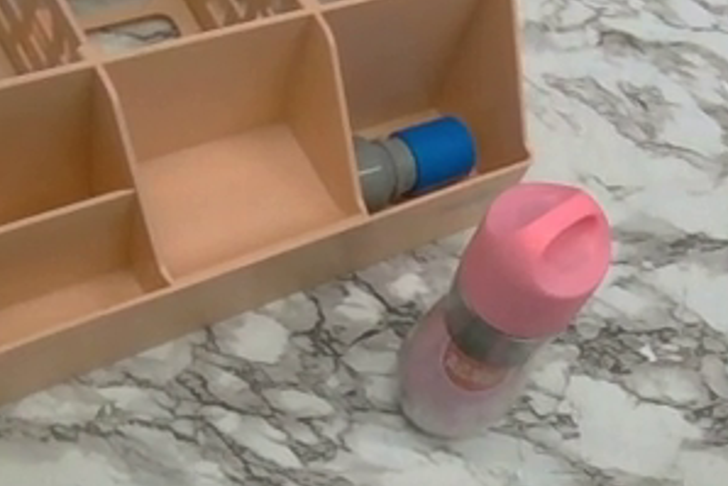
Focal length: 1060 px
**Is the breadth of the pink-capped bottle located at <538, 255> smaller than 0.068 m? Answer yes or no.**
Yes.

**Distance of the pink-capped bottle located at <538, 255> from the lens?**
0.314 m.

